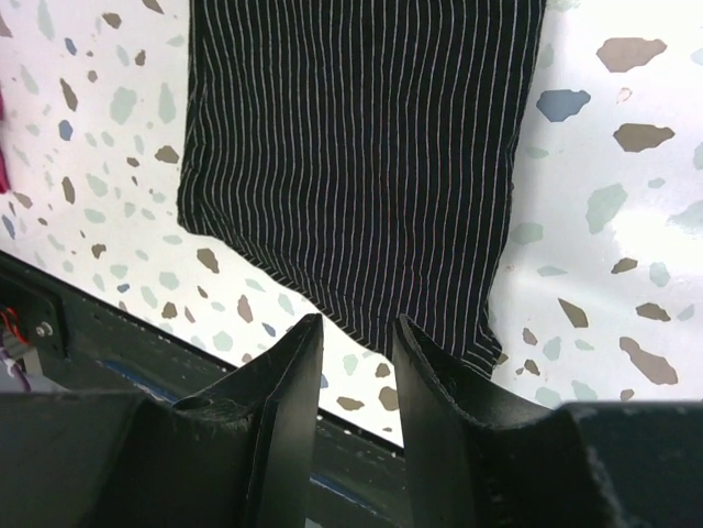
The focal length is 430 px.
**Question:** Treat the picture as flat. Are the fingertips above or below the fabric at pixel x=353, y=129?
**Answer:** below

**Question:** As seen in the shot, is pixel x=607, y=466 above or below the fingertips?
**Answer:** below

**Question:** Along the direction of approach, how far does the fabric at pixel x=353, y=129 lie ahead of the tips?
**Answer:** around 9.7 cm

